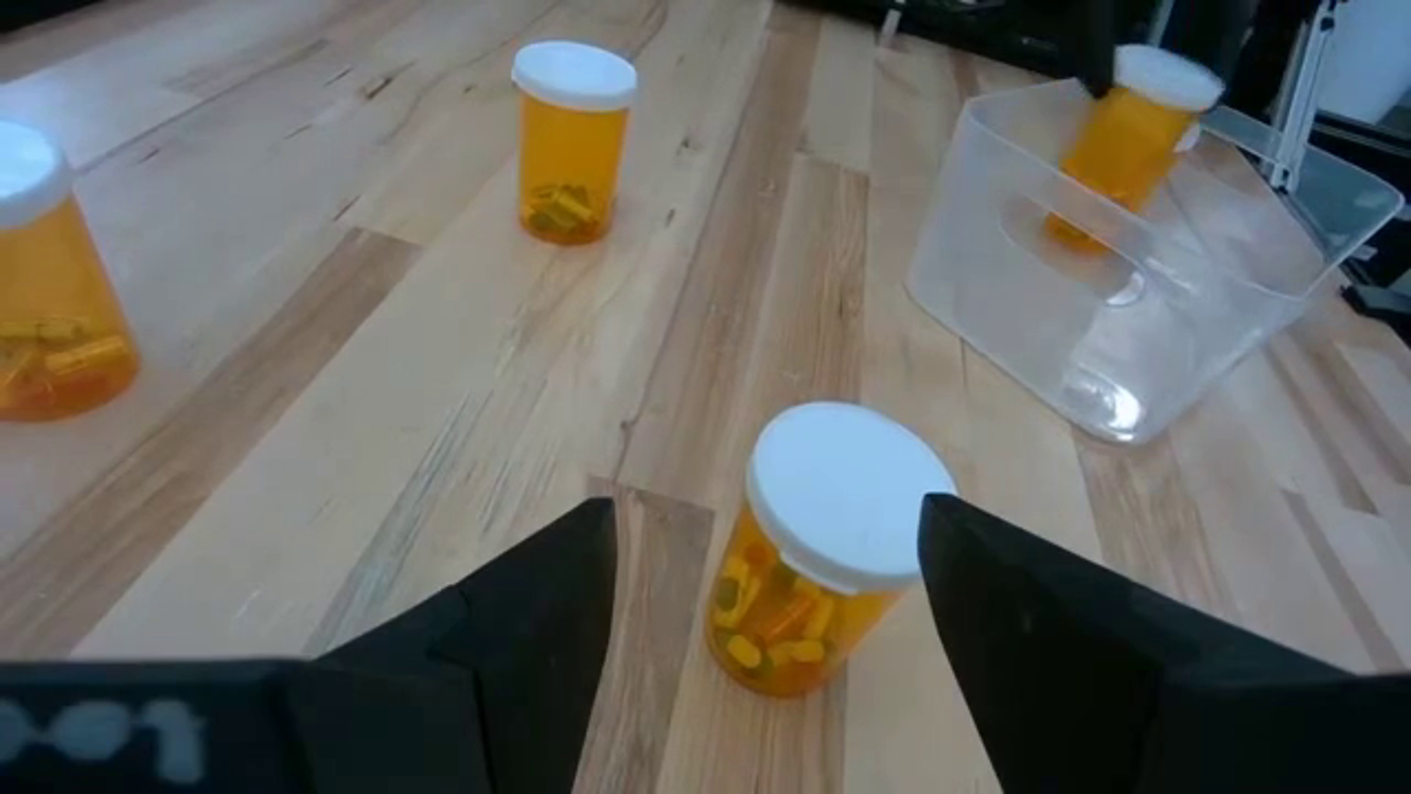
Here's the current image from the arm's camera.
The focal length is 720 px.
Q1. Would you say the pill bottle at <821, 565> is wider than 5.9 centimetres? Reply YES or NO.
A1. NO

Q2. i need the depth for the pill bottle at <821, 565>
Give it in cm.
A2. 14.2 centimetres

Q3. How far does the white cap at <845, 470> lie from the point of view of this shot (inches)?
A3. 6.1 inches

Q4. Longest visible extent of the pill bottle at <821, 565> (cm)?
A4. 7.7 centimetres

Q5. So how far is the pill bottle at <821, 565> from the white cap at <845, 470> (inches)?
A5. 0.9 inches

